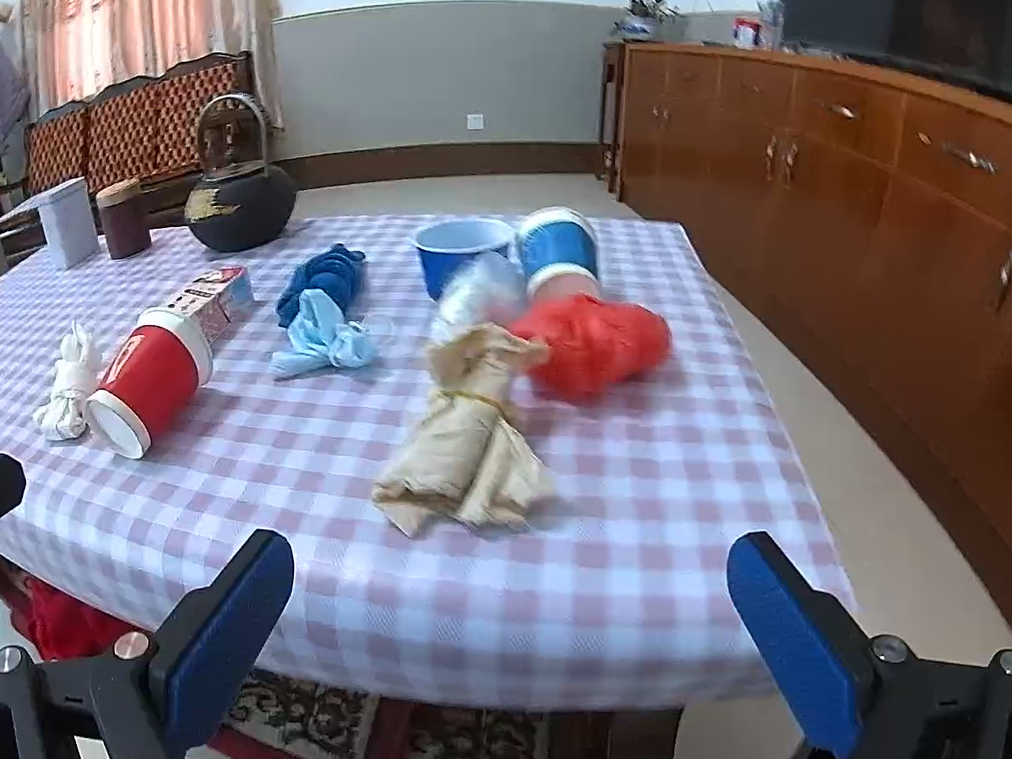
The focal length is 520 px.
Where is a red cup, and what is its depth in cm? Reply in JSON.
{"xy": [163, 360], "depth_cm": 26.5}
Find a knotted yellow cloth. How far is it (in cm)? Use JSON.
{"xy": [463, 463], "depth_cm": 23.6}
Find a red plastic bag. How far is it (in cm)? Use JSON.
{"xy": [599, 341], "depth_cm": 28.8}
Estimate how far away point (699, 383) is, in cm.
32.7
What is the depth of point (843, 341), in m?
1.01
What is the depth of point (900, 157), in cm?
73.6
